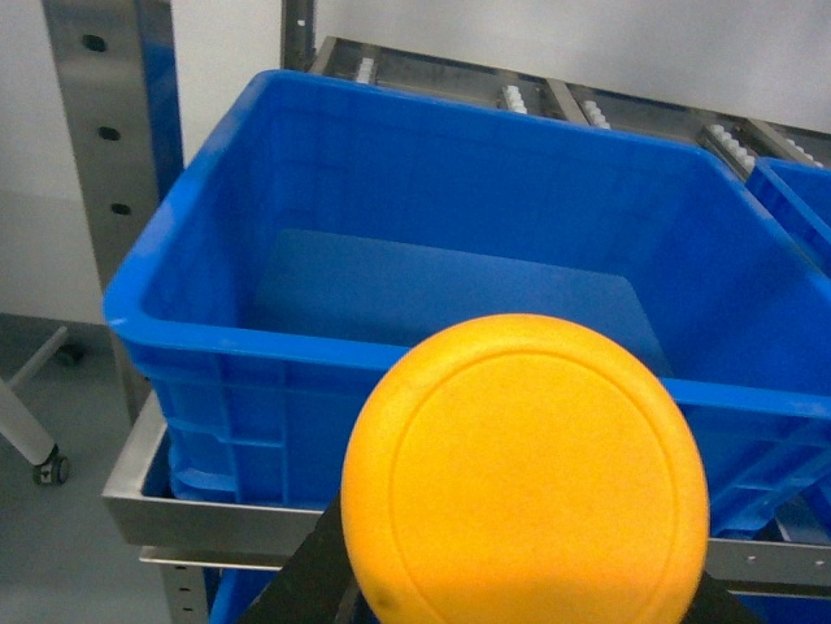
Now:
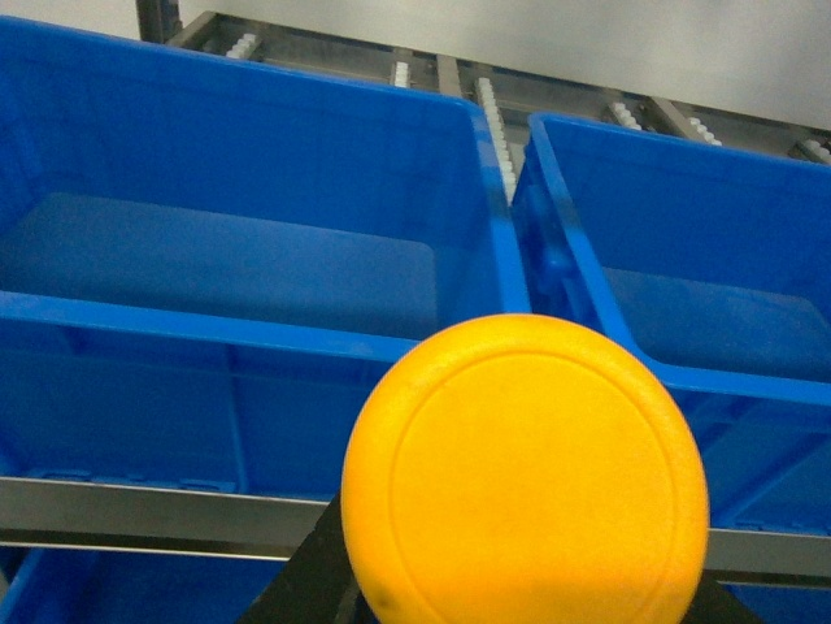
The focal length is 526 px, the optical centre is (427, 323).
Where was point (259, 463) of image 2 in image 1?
hidden
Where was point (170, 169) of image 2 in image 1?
[401, 207]
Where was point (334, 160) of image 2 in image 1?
[561, 200]
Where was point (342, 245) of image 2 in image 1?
[552, 278]
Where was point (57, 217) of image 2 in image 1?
[296, 254]
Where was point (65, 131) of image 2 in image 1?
[313, 173]
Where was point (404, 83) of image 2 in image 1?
[522, 107]
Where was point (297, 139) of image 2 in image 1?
[533, 181]
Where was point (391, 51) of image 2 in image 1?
[500, 74]
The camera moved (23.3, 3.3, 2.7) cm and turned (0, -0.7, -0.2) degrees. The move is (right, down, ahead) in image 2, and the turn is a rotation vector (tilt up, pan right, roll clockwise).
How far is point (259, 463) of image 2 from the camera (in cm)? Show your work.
Same point in image 1: hidden, so can't triangulate
Estimated depth: about 31.3 cm
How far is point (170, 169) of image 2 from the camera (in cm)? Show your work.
Same point in image 1: (401, 207)
Lens distortion: small
With the camera's turn undone = (401, 207) rotated by (0, 0.7, 0.2) degrees = (408, 207)
Shift in x = 408 - 170 = 238 px
Pixels from centre = 408 - 427 = -19 px
Depth = (focal length * move right - pixels from centre * move ahead) / shift = (526 * 23.3 - (-19) * 2.7) / 238 = (12255.8 - (-51.3)) / 238 = 12307.1 / 238 = 51.7 cm
